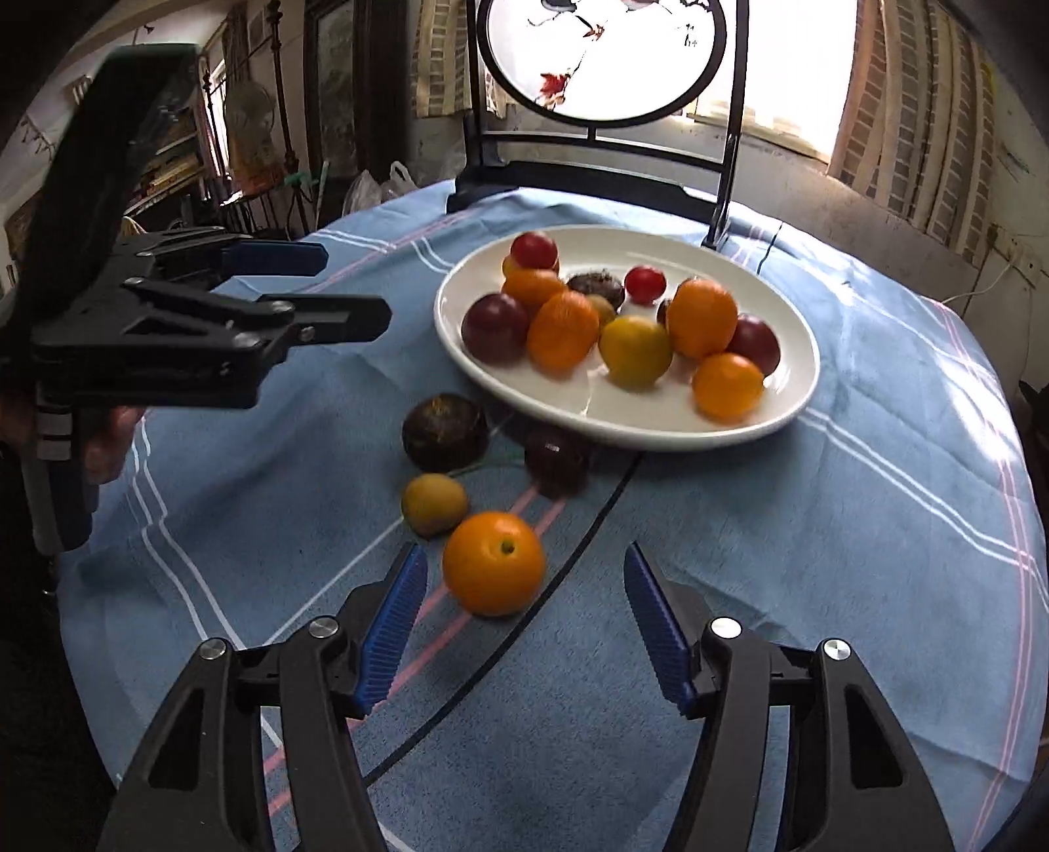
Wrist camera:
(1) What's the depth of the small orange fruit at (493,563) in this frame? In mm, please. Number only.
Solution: 127
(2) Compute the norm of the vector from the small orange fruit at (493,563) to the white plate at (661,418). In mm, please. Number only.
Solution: 123
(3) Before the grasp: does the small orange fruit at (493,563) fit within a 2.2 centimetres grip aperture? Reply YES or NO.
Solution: NO
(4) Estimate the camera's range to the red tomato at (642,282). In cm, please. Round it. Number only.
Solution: 27
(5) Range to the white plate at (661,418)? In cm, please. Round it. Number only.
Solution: 20
